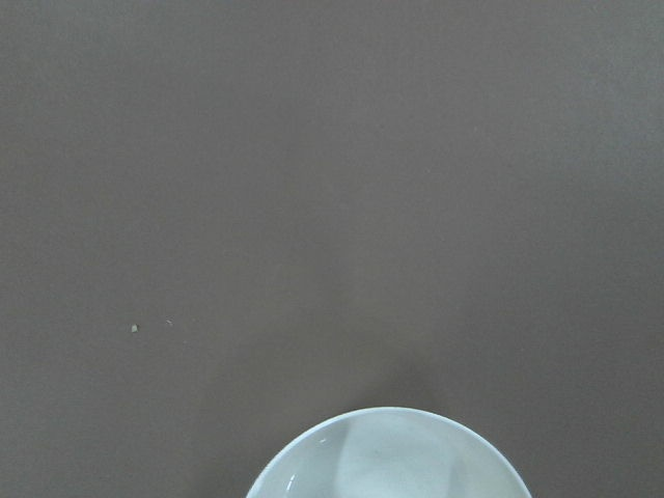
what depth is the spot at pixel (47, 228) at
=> about 9.6 in
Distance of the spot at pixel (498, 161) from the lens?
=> about 10.0 in
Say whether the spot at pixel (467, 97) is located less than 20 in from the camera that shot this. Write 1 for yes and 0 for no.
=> 1
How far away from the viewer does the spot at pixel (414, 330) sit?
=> about 9.5 in
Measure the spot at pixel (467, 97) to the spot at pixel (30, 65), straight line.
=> about 9.1 in
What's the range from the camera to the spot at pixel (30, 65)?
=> about 10.0 in
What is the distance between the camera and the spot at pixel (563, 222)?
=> about 9.9 in
